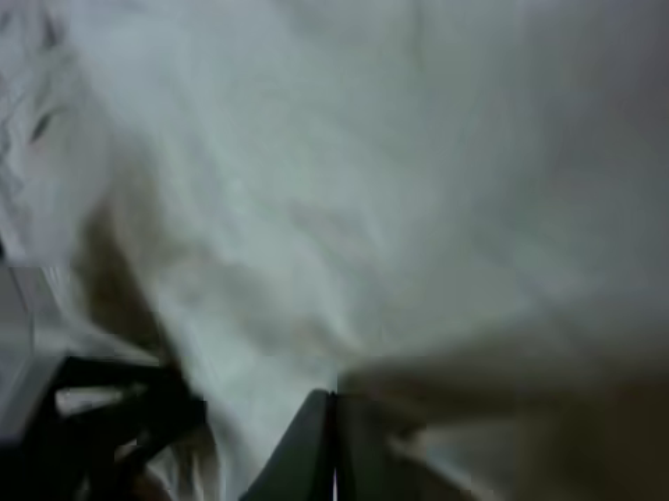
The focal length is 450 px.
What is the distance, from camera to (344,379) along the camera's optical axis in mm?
147

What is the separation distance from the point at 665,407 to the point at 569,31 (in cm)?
8.4

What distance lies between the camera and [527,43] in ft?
0.322

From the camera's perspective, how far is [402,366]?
0.138m

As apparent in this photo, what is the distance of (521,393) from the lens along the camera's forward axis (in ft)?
0.395

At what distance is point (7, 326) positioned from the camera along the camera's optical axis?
126mm

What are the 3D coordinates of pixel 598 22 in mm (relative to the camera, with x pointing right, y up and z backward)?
(52, 45, -88)

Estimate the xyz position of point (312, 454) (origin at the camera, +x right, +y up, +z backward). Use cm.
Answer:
(-0.3, -2.9, -6.5)

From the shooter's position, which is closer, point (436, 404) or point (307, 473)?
point (307, 473)

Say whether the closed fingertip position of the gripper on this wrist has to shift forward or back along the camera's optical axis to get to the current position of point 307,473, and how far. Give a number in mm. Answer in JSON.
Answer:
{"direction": "back", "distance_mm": 35}

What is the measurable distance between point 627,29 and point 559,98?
1.7 centimetres

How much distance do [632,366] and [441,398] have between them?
0.166 ft

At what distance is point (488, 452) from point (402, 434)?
2.6cm

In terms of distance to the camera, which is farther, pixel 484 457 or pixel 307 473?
pixel 484 457

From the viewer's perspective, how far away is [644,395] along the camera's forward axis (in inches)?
4.00

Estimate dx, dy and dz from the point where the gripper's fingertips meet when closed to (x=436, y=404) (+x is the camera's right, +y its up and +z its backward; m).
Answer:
(0.031, -0.011, -0.039)

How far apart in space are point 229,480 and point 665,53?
0.198 meters

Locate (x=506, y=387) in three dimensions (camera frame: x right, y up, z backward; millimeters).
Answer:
(47, -37, -123)

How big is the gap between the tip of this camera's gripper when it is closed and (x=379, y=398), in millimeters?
51

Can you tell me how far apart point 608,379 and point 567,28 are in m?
0.079

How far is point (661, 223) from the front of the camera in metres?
0.093

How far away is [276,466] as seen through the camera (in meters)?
0.062

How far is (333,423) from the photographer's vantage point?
0.078 m
